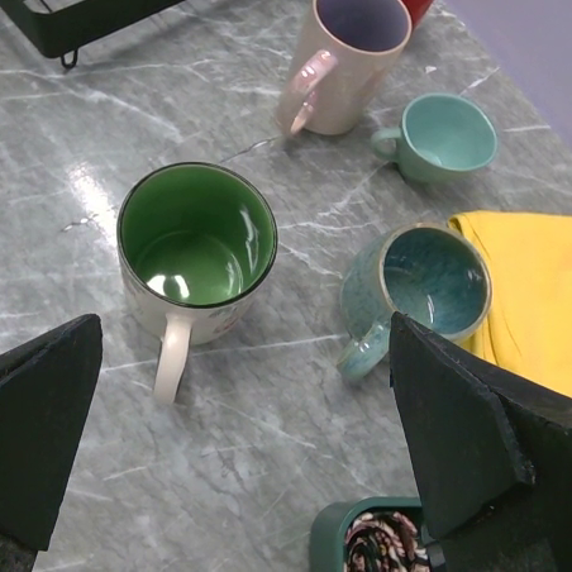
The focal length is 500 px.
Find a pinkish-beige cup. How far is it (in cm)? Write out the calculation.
Pixel: (356, 33)
Edges: (298, 46), (384, 77)
Span in the image = √((384 − 298)² + (77 − 46)²) = 91 px
True span ≈ 7.9 cm
Distance = focal length × true span ÷ span in the image = 500 × 7.9 ÷ 91 = 43.4 cm
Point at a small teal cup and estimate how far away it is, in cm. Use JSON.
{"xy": [423, 271], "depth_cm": 43.4}
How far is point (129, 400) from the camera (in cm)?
37.4
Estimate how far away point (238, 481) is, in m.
0.369
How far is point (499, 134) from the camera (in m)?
0.547
